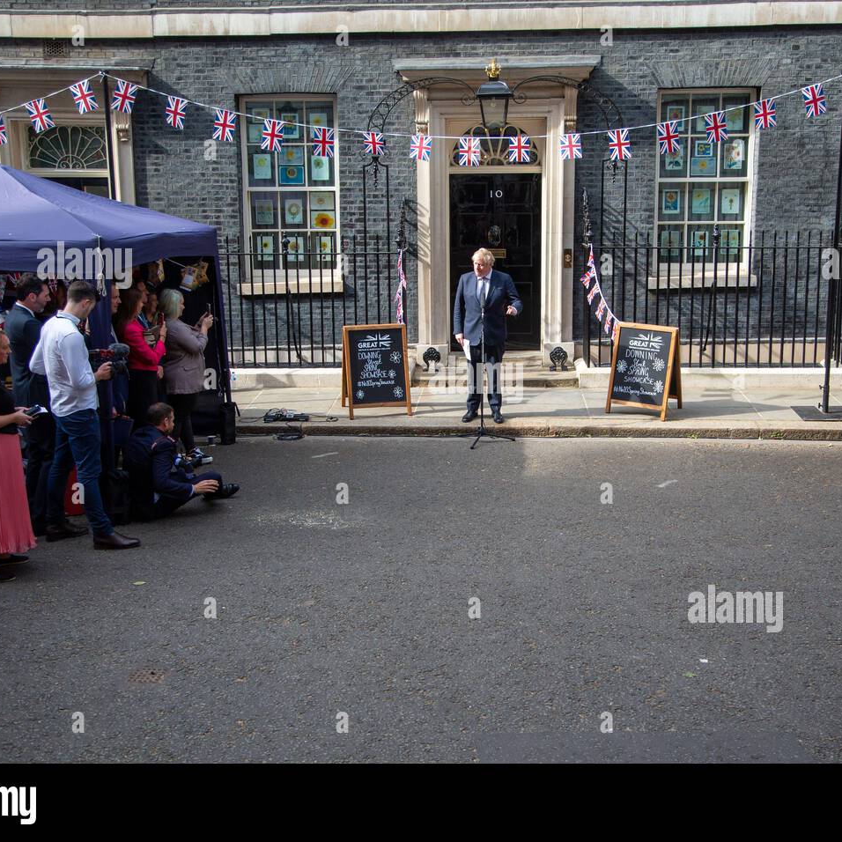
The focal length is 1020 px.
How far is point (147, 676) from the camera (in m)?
4.984
